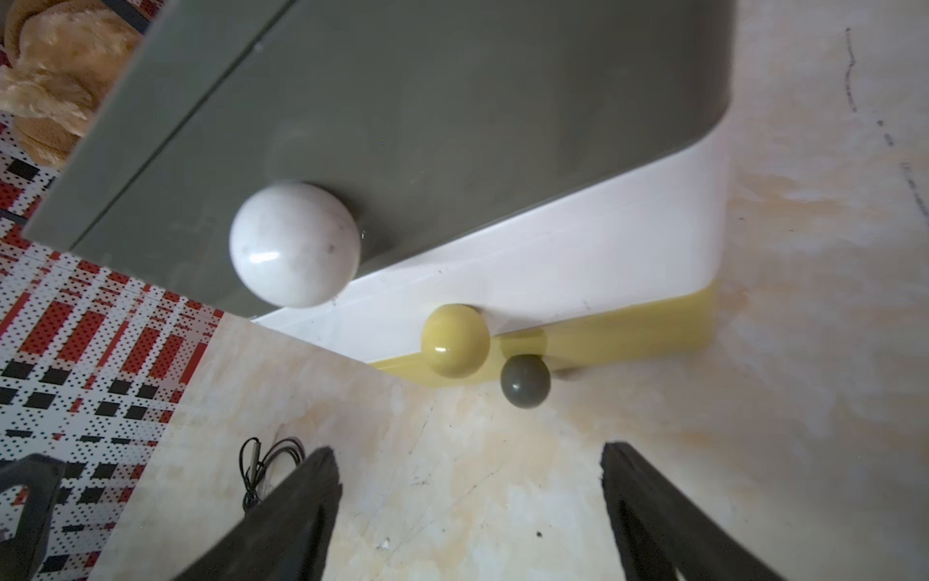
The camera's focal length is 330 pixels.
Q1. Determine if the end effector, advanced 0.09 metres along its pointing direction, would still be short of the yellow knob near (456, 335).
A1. nope

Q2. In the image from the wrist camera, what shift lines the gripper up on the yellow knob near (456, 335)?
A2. left: 0.005 metres, then up: 0.017 metres

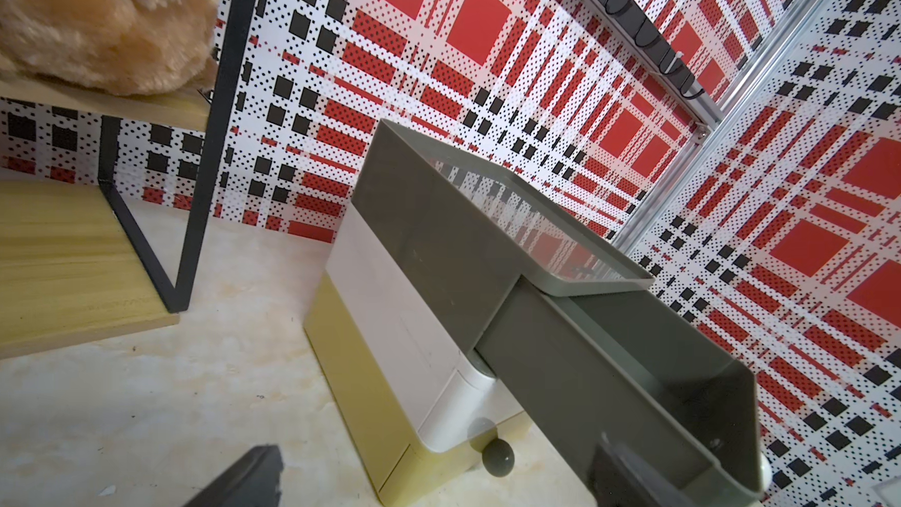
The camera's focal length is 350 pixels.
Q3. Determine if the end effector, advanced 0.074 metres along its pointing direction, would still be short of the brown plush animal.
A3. yep

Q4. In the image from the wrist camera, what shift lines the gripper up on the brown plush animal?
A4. left: 0.136 metres, then up: 0.106 metres

